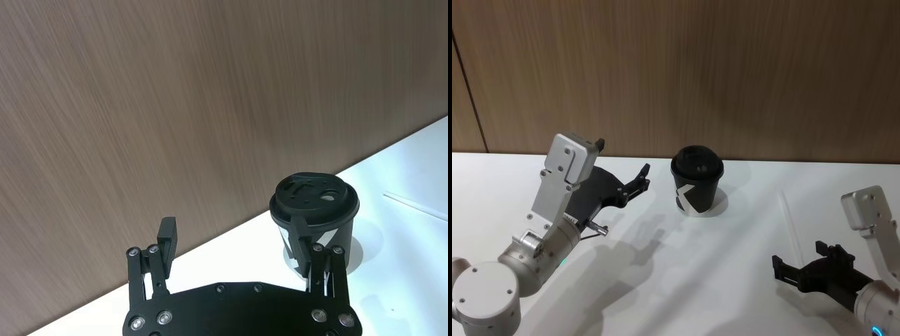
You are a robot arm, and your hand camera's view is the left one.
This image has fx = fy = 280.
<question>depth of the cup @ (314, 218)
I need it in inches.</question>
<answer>The camera is 10.1 in from the cup @ (314, 218).</answer>
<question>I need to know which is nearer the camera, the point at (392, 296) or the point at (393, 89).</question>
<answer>Pretty sure it's the point at (392, 296).</answer>
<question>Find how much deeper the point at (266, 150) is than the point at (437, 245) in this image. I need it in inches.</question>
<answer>The point at (266, 150) sits 4.4 in further back.</answer>
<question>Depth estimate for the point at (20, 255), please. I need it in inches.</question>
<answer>That's 12.8 in.</answer>
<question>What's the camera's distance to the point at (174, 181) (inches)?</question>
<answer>The camera is 14.9 in from the point at (174, 181).</answer>
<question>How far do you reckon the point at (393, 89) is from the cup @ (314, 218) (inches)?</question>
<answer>15.6 in or so.</answer>
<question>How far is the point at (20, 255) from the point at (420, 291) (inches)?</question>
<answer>It's about 17.4 in.</answer>
